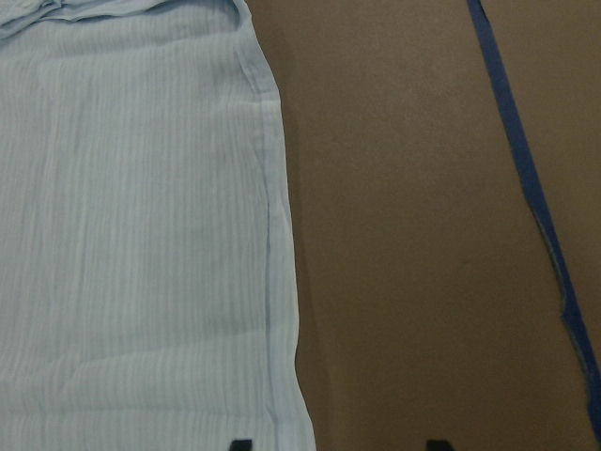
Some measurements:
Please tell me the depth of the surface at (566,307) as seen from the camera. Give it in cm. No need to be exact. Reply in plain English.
That's 21 cm.
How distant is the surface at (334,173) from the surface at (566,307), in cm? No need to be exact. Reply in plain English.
Looks like 14 cm.
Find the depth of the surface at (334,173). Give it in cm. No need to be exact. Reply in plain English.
It's roughly 26 cm from the lens.
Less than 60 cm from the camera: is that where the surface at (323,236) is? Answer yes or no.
Yes.
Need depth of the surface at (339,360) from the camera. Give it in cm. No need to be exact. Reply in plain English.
It's about 22 cm away.
